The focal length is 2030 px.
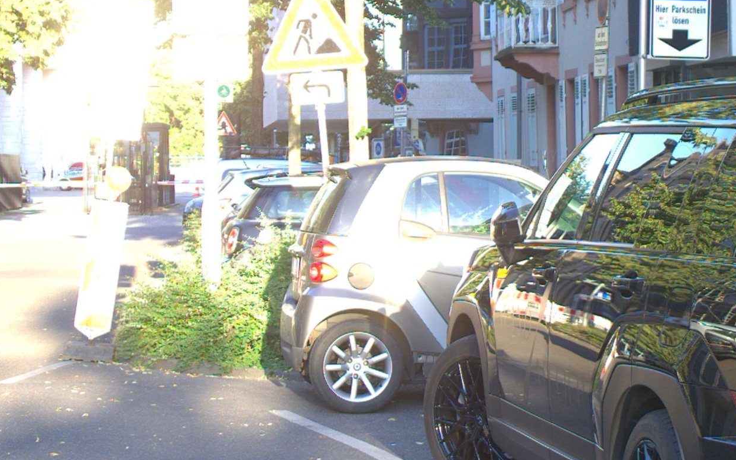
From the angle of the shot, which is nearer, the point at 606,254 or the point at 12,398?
the point at 606,254

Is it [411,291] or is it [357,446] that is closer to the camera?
[357,446]

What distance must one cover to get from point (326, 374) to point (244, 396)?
1008 mm

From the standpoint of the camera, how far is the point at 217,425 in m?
11.8

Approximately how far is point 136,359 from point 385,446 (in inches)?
214

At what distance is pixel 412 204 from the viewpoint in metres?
12.3

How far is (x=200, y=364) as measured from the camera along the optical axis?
49.3ft

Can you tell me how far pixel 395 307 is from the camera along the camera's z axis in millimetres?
12216

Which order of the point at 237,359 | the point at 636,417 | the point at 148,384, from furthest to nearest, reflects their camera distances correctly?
the point at 237,359
the point at 148,384
the point at 636,417

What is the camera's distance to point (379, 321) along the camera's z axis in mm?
12451

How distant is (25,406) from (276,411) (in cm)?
161

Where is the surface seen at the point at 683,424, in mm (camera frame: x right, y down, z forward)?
(941, 576, 6065)

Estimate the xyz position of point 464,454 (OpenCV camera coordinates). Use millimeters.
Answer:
(424, 983, 8966)

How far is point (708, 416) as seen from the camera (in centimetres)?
566

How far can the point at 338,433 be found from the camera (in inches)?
452

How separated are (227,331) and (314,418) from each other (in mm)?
3104

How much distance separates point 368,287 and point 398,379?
1.90ft

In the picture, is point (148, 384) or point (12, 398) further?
point (148, 384)

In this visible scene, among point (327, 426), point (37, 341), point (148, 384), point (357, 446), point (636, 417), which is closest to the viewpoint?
point (636, 417)

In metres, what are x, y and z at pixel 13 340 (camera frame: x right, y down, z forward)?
(-3.16, 0.98, 18.05)

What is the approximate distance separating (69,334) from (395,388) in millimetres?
7185

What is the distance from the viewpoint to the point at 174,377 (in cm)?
1466

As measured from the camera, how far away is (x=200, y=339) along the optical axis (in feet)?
50.3
